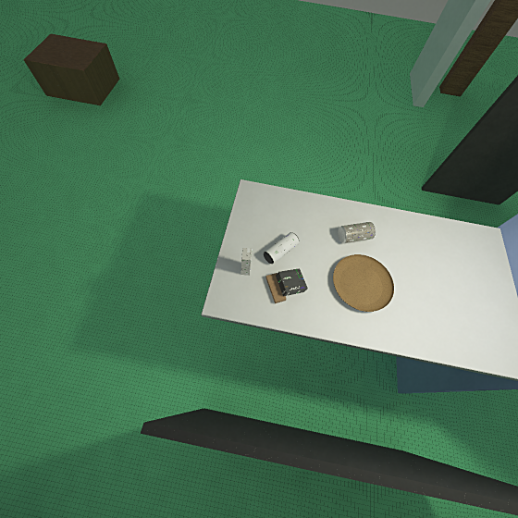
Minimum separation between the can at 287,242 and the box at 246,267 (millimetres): 53
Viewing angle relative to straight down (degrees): 27
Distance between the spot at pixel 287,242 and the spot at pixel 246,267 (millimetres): 176
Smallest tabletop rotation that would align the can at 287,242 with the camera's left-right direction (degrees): 41
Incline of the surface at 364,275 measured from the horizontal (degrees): 0
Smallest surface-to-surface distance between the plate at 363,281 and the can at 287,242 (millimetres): 153
